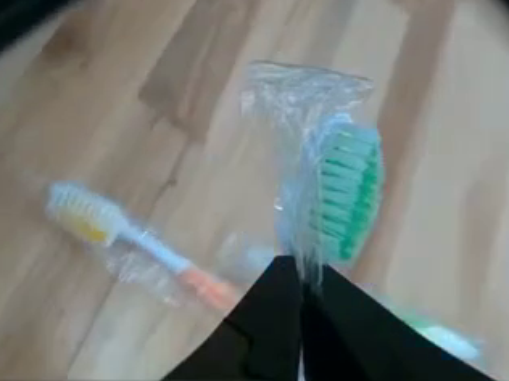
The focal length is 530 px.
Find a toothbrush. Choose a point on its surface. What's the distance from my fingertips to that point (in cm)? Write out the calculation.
Where the fingertips would meet: at (298, 277), depth ≈ 10.9 cm
Toothbrush: at (89, 216), depth ≈ 21.7 cm
Forward = object depth - fingertip depth = 21.7 - 10.9 = 10.8 cm
Right of the fingertips ≈ -7.6 cm
Down from the fingertips ≈ -0.7 cm
Distance = sqrt(forward^2 + right^2 + down^2) = sqrt(10.8^2 + (-7.6)^2 + (-0.7)^2) = 13.2 cm
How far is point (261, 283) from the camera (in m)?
0.090
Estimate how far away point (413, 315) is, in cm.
30.7
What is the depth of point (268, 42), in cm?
29.1
